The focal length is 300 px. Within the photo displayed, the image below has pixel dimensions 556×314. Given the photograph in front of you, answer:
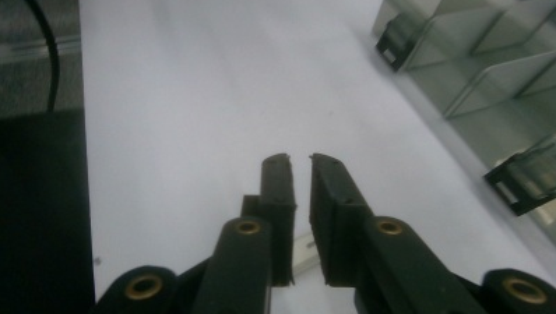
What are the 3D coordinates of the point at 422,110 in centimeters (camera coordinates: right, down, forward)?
(9.8, -3.1, 20.8)

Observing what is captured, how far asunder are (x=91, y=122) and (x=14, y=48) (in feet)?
3.918

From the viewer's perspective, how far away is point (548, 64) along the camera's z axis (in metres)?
0.192

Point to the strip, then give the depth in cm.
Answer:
(305,253), 14.5 cm

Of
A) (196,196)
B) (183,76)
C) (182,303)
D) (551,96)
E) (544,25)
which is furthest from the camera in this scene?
(544,25)

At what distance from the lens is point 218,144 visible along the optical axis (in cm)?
17.4

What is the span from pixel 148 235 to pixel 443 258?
14.5 centimetres

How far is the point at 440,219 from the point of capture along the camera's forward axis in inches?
6.49

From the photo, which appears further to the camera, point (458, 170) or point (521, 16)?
point (521, 16)

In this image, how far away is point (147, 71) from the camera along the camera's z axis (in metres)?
0.199

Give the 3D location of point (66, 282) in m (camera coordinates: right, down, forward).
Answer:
(-0.092, 0.055, 0.129)

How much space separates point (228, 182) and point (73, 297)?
84mm

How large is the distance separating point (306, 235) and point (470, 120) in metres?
0.130

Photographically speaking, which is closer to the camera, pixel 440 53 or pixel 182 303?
pixel 182 303

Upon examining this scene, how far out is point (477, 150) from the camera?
0.188m

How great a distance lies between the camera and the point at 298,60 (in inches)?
8.71

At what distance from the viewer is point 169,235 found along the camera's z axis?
0.143m

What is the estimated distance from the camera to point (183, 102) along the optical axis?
18.8 centimetres
